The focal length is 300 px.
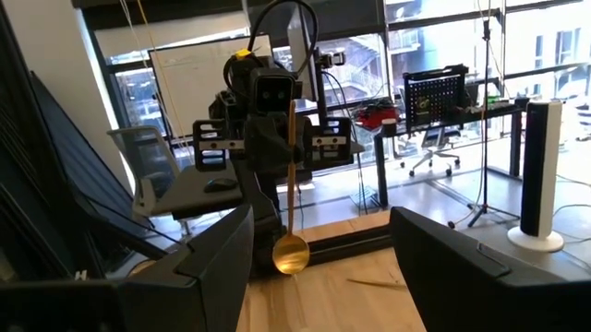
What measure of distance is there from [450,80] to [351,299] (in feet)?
6.91

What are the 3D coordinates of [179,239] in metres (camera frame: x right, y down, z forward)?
(-1.041, 0.632, 2.543)

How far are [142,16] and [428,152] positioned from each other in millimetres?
3446

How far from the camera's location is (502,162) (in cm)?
326.6

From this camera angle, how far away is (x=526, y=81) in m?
3.81

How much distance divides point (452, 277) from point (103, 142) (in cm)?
363.7

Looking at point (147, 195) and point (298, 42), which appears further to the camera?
point (147, 195)

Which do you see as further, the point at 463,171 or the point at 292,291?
the point at 463,171

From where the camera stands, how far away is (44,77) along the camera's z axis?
9.277 ft

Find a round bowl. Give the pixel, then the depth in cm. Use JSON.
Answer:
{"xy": [291, 254], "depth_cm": 30.8}

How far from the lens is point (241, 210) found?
97 millimetres

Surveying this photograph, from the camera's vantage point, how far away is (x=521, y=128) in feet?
9.48

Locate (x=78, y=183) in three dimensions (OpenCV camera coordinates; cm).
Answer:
(-190.9, 15.8, 252.4)

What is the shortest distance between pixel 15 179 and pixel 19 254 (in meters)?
0.60

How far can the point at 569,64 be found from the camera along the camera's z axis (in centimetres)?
382.2

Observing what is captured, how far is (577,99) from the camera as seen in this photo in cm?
363.1

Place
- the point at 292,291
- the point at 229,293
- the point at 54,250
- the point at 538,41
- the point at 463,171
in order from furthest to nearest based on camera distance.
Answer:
the point at 538,41, the point at 463,171, the point at 54,250, the point at 292,291, the point at 229,293

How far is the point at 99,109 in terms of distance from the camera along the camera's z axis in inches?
117.89
